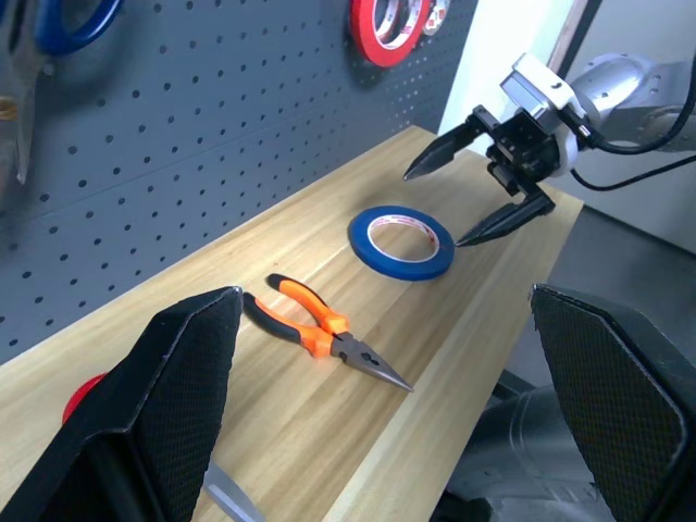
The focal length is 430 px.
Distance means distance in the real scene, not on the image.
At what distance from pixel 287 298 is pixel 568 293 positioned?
31.7 centimetres

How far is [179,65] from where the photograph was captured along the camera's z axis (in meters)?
0.293

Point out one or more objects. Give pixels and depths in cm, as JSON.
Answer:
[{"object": "blue tape", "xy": [401, 241], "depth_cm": 47.8}]

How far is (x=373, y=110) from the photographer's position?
562mm

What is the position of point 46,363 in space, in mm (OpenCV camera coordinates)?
(-217, 72, 307)

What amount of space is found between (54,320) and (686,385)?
372 millimetres

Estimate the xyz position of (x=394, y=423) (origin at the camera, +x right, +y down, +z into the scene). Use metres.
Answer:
(0.036, 0.119, 0.320)

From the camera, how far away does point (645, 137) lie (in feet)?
1.140

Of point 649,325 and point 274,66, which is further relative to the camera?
point 274,66

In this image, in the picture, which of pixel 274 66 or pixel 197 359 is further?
pixel 274 66

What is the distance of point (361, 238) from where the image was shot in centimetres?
45.3

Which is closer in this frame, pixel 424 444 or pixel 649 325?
pixel 649 325

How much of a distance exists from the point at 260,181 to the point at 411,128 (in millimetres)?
344

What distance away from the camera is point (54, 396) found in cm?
29.1

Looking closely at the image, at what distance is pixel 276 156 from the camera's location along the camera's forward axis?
0.443 m

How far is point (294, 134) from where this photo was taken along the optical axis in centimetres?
44.5

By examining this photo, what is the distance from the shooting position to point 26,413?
28.0 cm

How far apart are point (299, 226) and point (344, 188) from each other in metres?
0.098
